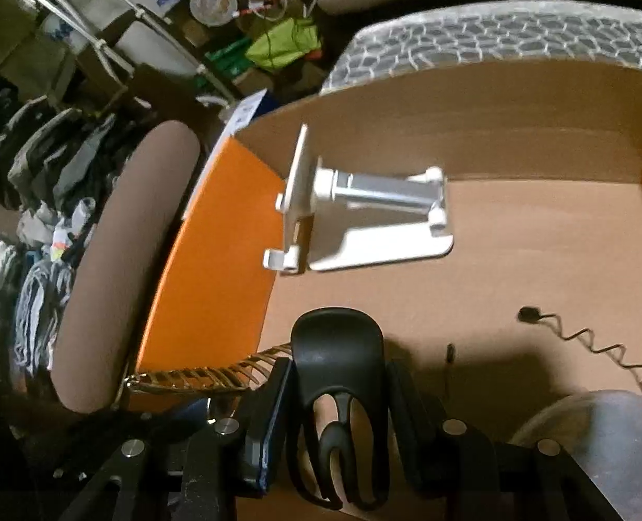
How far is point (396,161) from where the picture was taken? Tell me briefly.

Depth: 212 mm.

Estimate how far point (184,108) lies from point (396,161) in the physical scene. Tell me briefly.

It's about 716 mm.

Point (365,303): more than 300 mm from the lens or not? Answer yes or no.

No

